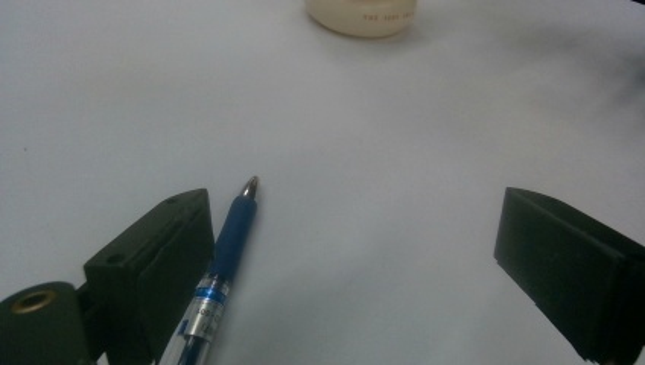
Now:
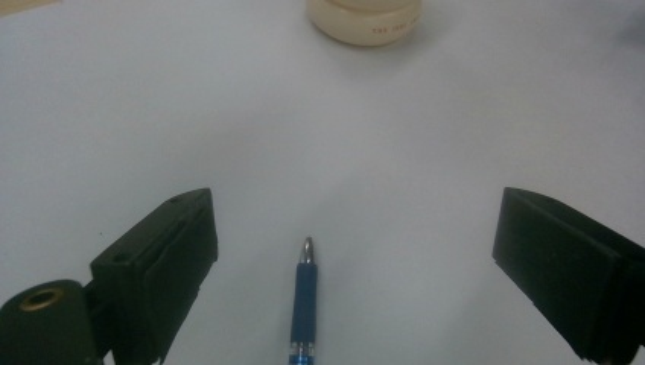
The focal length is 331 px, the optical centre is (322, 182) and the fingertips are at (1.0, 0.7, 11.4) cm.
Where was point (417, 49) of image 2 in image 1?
[413, 43]
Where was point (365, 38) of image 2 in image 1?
[358, 26]
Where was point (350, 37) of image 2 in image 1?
[342, 25]
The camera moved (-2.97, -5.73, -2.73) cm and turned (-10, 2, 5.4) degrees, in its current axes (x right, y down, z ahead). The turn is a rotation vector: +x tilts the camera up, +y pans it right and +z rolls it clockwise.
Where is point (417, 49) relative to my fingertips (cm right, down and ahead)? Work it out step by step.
In image 1: (413, 43)
Lens distortion: small
Without the rotation = (413, 43) rotated by (10, -2, -5.4) degrees = (391, -38)
Parallax in y = -38 - 49 = -87 px
Pixels from centre = -38 - 182 = -220 px
Depth = (focal length * move down - pixels from centre * move ahead) / parallax = (331 * (-5.73) - (-220) * (-2.73)) / (-87) = (-1896.63 - 600.6) / (-87) = -2497.23 / (-87) = 28.7 cm
Right of the camera = (x - centre x) * depth / focal length = (417 - 322) * 28.7 / 331 = 8.2 cm
Down from the camera = (y - centre y) * depth / focal length = (49 - 182) * 28.7 / 331 = -11.5 cm
Offset = (right, down, depth) - fingertips = (8.2, -11.5, 28.7) - (1.0, 0.7, 11.4) = (7.2, -12.2, 17.3) cm
Would the fingertips close on that exact spot? no
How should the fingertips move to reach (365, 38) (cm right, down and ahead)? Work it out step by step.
In image 1: (358, 26)
Lens distortion: small
Without the rotation = (358, 26) rotated by (10, -2, -5.4) degrees = (330, -54)
Parallax in y = -54 - 38 = -92 px
Pixels from centre = -54 - 182 = -236 px
Depth = (focal length * move down - pixels from centre * move ahead) / parallax = (331 * (-5.73) - (-236) * (-2.73)) / (-92) = (-1896.63 - 644.28) / (-92) = -2540.91 / (-92) = 27.6 cm
Right of the camera = (x - centre x) * depth / focal length = (365 - 322) * 27.6 / 331 = 3.6 cm
Down from the camera = (y - centre y) * depth / focal length = (38 - 182) * 27.6 / 331 = -12.0 cm
Offset = (right, down, depth) - fingertips = (3.6, -12.0, 27.6) - (1.0, 0.7, 11.4) = (2.6, -12.7, 16.2) cm
Would the fingertips close on that exact spot? no
